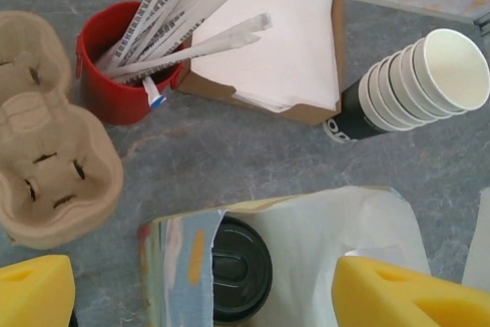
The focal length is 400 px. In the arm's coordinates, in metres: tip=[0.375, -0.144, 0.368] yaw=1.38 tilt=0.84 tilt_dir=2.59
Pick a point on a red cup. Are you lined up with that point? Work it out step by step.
Red cup: at (106, 82)
Where the gripper would land if lowered straight down: (82, 264)
Gap right in the picture ≈ 0.000 m
Gap up in the picture ≈ 0.159 m
Picture right, in the arm's axes = (cos(yaw), sin(yaw)) = (cos(1.38), sin(1.38)) = (0.190, 0.982)
Picture up, in the arm's axes = (-sin(yaw), cos(yaw)) = (-0.982, 0.190)
Move = gap right × picture right + gap up × picture up = 0.000 × (0.190, 0.982) + 0.159 × (-0.982, 0.190) = (-0.156, 0.030) m
Target = tip + move = (0.375, -0.144) + (-0.156, 0.030) = (0.219, -0.114) m
Length of the move = √((-0.156)² + 0.030²) = 0.159 m
Lined up (within 0.02 m)? 0.159 ≥ 0.02, so no
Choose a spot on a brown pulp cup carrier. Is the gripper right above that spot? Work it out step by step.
Brown pulp cup carrier: at (22, 127)
Where the gripper would land if lowered straight down: (82, 264)
Gap right in the picture ≈ -0.066 m
Gap up in the picture ≈ 0.110 m
Picture right, in the arm's axes = (cos(yaw), sin(yaw)) = (cos(1.38), sin(1.38)) = (0.190, 0.982)
Picture up, in the arm's axes = (-sin(yaw), cos(yaw)) = (-0.982, 0.190)
Move = gap right × picture right + gap up × picture up = -0.066 × (0.190, 0.982) + 0.110 × (-0.982, 0.190) = (-0.121, -0.044) m
Target = tip + move = (0.375, -0.144) + (-0.121, -0.044) = (0.254, -0.188) m
Length of the move = √((-0.121)² + (-0.044)²) = 0.129 m
Lined up (within 0.02 m)? 0.129 ≥ 0.02, so no
